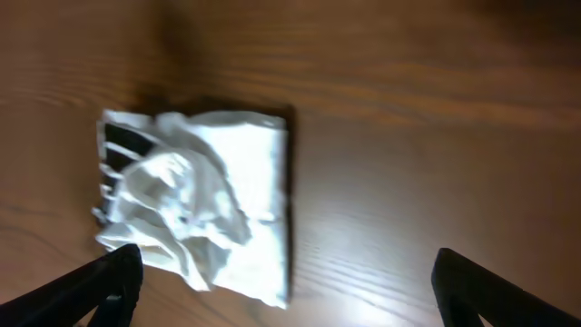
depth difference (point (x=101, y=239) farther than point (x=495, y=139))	11 cm
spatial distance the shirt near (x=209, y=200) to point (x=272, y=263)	9 cm
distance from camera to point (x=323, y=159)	29 cm
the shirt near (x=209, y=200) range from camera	30 cm
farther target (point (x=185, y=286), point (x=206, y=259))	Point (x=185, y=286)
